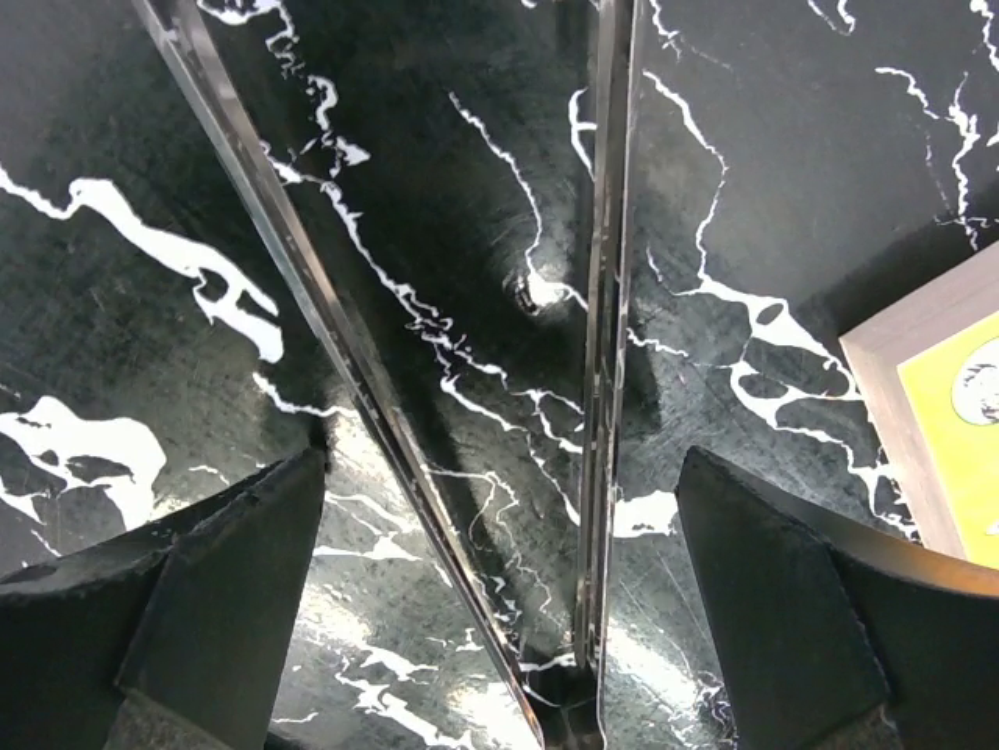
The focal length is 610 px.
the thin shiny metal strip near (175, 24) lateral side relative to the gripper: left
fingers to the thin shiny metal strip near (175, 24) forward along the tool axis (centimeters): 4.2
